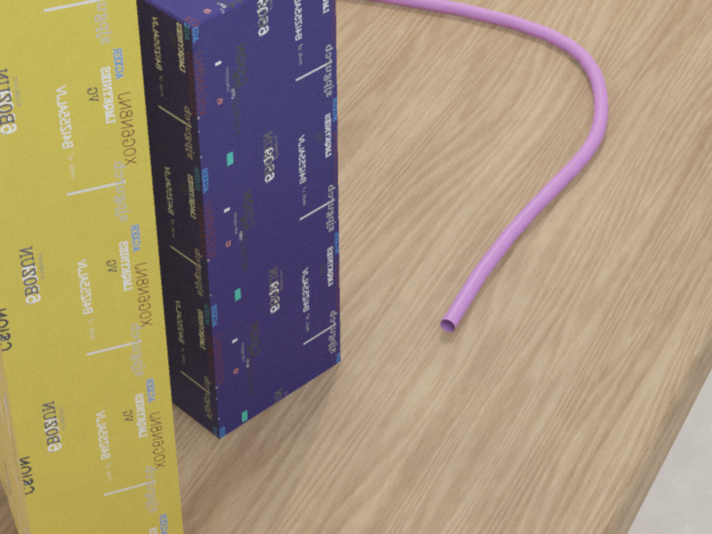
Question: i need the depth for the surface at (x=416, y=154)
Options: 1502 mm | 932 mm
Answer: 932 mm

Question: How far back from the lens is the surface at (x=578, y=26)?
Options: 1796 mm | 1019 mm | 578 mm | 328 mm
Answer: 1019 mm

Question: Determine the distance from the surface at (x=198, y=318) to the surface at (x=613, y=273).
Options: 98 mm | 46 mm | 22 mm | 209 mm
Answer: 209 mm

Question: Could you check if the surface at (x=613, y=273) is closer to the camera than 2100 mm?
Options: Yes | No
Answer: Yes

Question: Work out how far the surface at (x=204, y=206) is from the camera's viewpoint.
Options: 1122 mm | 1783 mm | 706 mm
Answer: 706 mm

